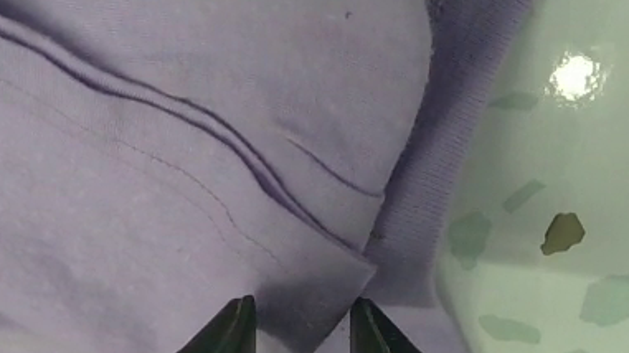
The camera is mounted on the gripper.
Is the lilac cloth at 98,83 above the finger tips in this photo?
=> yes
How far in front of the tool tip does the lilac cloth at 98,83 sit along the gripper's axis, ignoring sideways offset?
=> 39 mm
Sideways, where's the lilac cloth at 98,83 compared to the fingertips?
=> left: 46 mm
